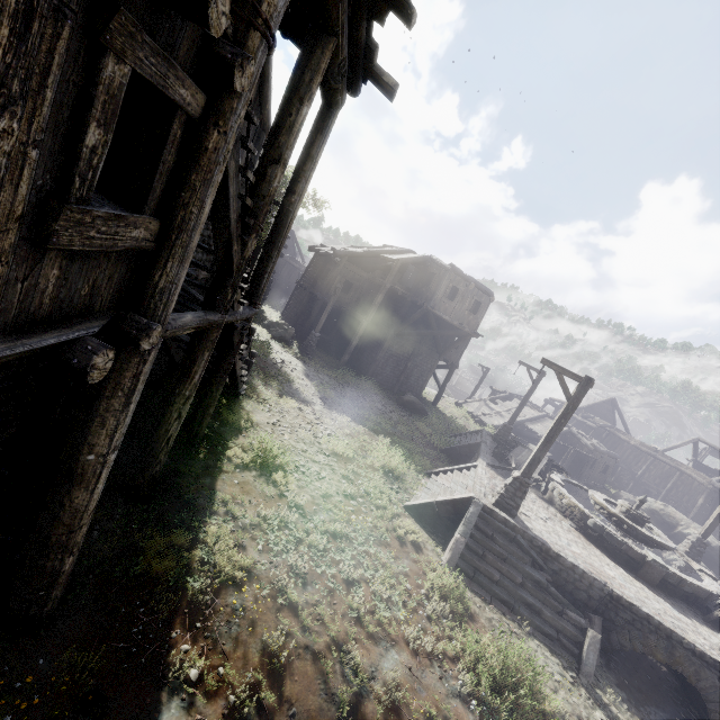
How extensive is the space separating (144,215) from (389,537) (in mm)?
9241

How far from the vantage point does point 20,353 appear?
232cm

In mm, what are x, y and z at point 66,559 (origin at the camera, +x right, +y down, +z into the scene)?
(-3590, 2446, 4410)

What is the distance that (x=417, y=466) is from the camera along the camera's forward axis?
1492 cm

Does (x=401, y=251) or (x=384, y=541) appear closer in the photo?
(x=384, y=541)

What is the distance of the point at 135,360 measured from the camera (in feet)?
13.3

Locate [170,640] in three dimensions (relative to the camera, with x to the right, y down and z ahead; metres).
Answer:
(-2.72, 4.02, 5.16)

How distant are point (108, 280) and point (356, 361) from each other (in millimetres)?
24384

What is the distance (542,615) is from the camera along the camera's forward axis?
9.20 m

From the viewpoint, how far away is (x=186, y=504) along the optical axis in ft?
23.7

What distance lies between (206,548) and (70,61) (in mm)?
6830

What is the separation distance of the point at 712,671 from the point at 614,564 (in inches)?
123

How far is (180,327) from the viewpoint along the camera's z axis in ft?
15.6

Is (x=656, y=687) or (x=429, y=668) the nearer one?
(x=429, y=668)

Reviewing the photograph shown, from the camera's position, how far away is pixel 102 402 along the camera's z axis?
158 inches

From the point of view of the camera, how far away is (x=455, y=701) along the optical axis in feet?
20.3

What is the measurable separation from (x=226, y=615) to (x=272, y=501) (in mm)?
2965

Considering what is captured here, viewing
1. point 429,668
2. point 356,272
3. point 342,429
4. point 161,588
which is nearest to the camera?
point 161,588

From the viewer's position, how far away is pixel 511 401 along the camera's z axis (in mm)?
37094

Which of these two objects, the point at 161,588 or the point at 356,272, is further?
the point at 356,272

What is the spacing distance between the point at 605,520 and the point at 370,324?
18.2 meters

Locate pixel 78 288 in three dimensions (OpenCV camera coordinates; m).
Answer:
(-2.31, -0.58, 2.95)

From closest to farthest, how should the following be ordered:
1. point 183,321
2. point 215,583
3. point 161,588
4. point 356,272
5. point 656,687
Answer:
point 183,321
point 161,588
point 215,583
point 656,687
point 356,272
